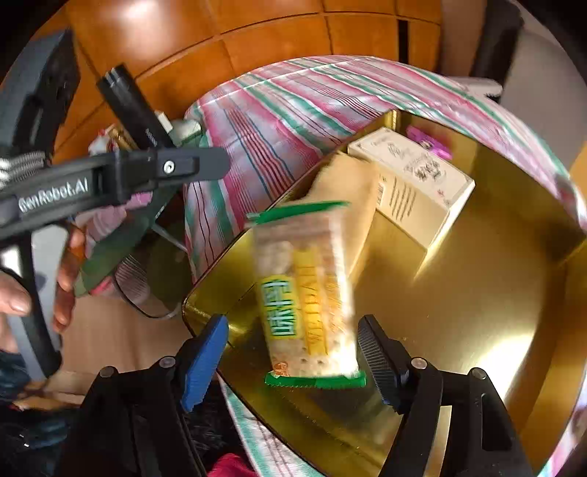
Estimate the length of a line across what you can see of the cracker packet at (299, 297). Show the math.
Real size ≈ 5.3 cm
Edges: (258, 302), (351, 292)
Apparent size = √((351 − 258)² + (302 − 292)²) = 94 px
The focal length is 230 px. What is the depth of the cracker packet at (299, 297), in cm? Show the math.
Distance from the camera = focal length × real size ÷ apparent size = 230 × 5.3 ÷ 94 = 13.0 cm
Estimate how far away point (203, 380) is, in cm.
7.7
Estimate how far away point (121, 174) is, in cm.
6.5
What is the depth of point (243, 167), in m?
0.266
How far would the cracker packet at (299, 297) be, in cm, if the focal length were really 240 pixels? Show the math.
Distance from the camera = focal length × real size ÷ apparent size = 240 × 5.3 ÷ 94 = 13.5 cm
